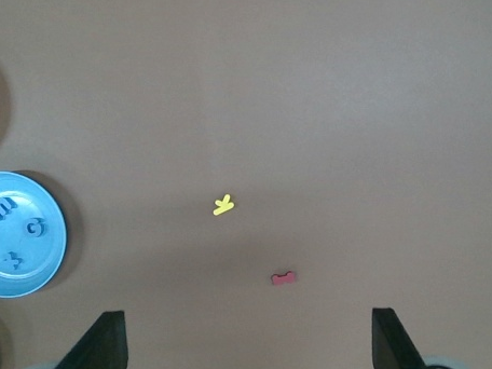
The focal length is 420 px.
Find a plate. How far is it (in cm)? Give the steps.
Position in the image: (4, 224)
Edges: (4, 172), (4, 297)
Span in the image = 297 - 172 = 125 px
Physical span: about 19.6 cm
Distance from the camera = focal length * physical span / span in the image = 420 * 19.6 / 125 = 65.9 cm
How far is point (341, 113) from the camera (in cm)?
62.4
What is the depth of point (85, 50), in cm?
63.8
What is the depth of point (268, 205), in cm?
63.9
